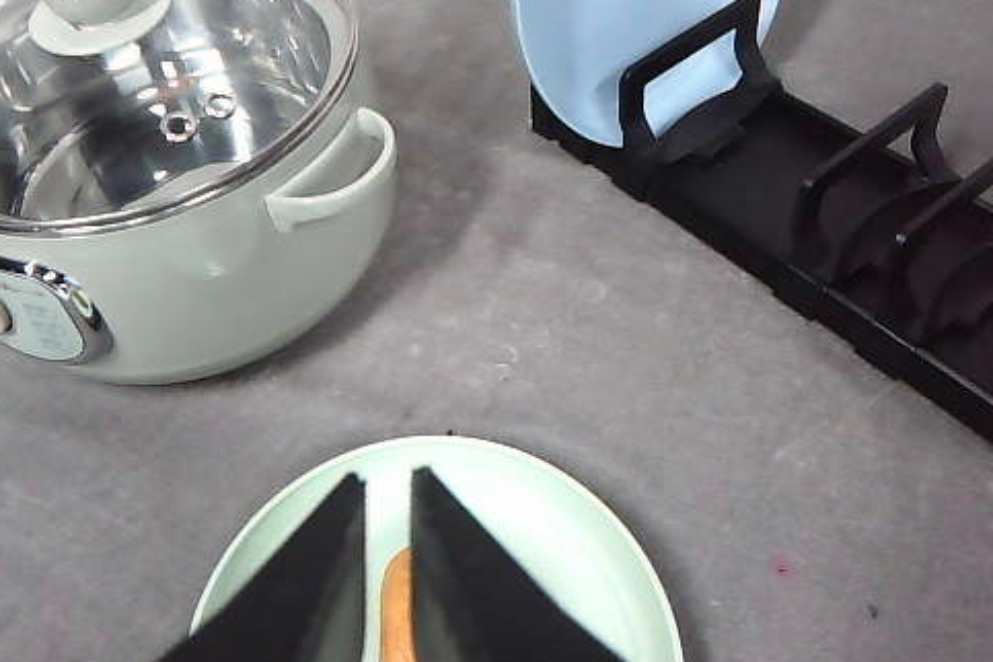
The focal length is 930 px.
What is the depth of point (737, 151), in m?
0.551
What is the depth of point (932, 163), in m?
0.488
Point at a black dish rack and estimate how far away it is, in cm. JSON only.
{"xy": [876, 204], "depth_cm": 48.7}
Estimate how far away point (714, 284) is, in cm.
50.1
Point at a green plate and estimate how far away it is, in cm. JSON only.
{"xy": [543, 517], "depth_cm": 41.4}
